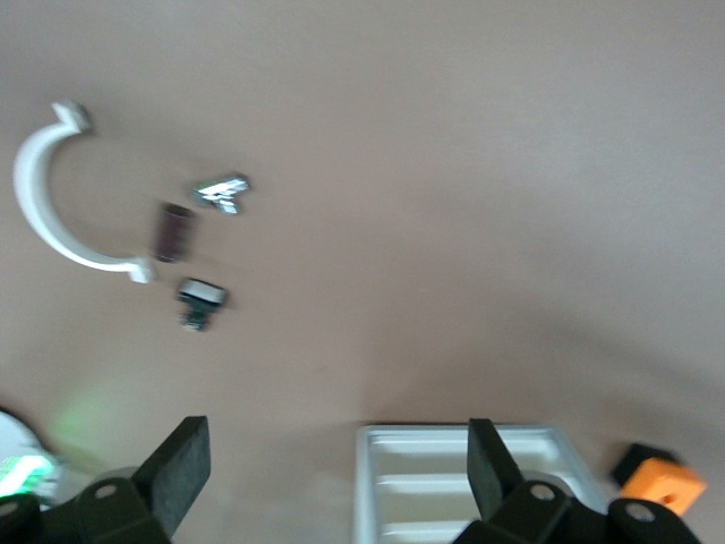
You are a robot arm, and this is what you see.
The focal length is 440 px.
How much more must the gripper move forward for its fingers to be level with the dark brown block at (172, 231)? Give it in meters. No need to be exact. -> 0.33 m more.
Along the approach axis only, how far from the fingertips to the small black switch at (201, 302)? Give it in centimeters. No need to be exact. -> Estimated 35 cm.
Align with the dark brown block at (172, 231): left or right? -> For the dark brown block at (172, 231), it's left.
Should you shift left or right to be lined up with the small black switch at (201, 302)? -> Hmm, left.
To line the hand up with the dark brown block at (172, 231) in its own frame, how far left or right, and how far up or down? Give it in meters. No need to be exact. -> Go 0.21 m left and 0.08 m up.
